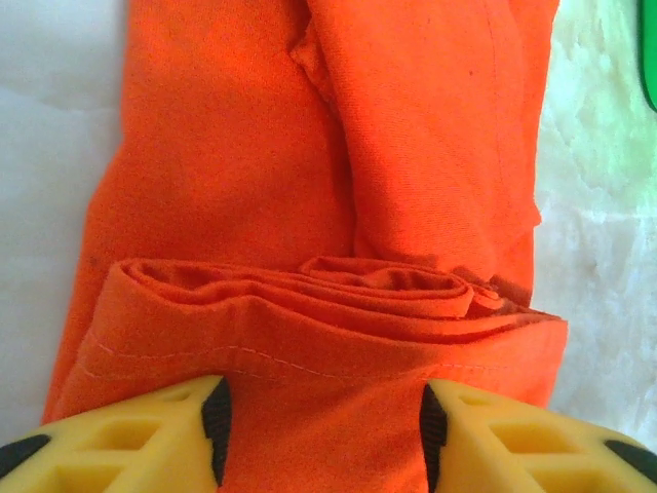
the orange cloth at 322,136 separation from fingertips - 70 mm
